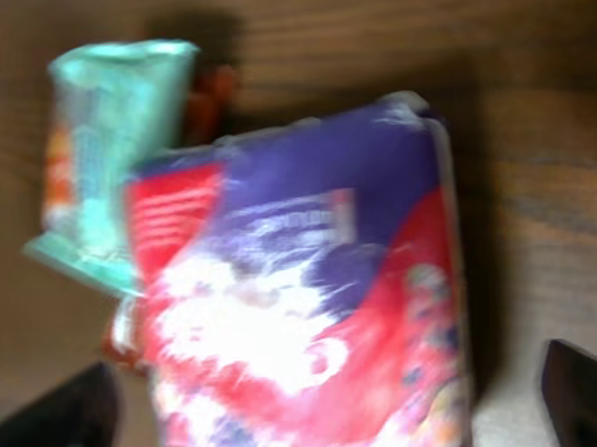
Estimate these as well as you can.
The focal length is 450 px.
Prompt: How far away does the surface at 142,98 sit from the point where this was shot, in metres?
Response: The depth is 0.190 metres.

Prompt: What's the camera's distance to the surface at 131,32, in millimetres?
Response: About 261 millimetres from the camera.

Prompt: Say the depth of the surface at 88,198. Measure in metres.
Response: Its depth is about 0.197 metres.

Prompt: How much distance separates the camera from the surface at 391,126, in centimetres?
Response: The camera is 12.1 centimetres from the surface at 391,126.

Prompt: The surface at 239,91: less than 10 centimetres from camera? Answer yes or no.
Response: no

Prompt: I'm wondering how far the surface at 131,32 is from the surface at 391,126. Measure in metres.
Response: Approximately 0.204 metres.

